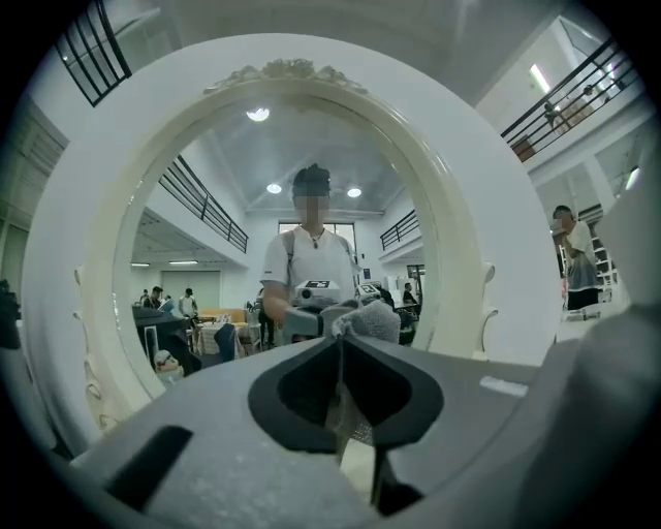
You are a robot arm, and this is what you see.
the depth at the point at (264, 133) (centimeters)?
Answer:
298.2 centimeters.
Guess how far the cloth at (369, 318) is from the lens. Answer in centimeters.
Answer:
11.4 centimeters.
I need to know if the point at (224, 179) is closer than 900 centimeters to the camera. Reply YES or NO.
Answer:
YES.
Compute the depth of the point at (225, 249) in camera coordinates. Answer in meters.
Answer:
4.146 meters.
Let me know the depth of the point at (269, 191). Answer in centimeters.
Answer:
499.5 centimeters.
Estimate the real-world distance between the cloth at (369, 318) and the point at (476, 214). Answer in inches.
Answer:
10.1 inches.
